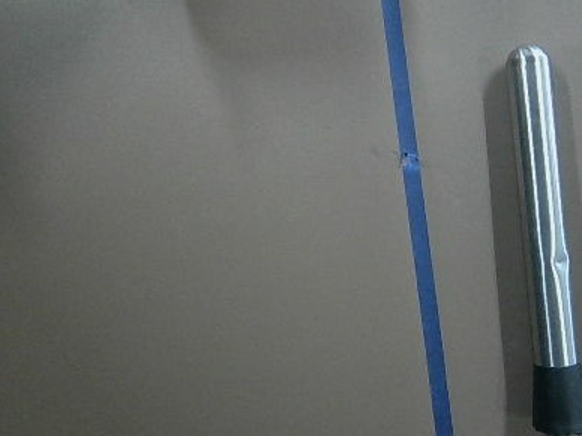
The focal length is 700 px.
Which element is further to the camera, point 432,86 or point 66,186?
point 66,186

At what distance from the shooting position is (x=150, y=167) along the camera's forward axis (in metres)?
0.403

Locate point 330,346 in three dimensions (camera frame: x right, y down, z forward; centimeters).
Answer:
(2.3, 7.2, 39.5)

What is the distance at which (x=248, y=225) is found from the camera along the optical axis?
0.398 meters

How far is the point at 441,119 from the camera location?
1.260ft

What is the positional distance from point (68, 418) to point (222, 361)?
93mm

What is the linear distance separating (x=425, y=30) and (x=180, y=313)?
211 mm

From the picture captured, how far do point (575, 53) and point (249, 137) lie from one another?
18.9cm

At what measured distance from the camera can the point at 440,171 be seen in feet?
1.263

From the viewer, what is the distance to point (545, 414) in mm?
367

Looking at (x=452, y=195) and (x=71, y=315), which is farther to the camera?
(x=71, y=315)

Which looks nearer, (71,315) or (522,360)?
(522,360)

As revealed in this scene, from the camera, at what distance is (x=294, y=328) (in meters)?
0.397

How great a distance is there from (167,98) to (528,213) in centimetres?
21.1

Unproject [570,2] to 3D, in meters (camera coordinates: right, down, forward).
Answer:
(0.156, -0.121, 0.374)

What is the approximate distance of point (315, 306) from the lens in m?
0.395

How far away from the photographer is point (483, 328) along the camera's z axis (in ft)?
1.262

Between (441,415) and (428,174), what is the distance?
13.5 centimetres

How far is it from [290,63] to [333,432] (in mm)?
209

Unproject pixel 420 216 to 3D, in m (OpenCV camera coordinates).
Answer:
(0.073, -0.001, 0.387)

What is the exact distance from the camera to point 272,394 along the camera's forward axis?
399mm
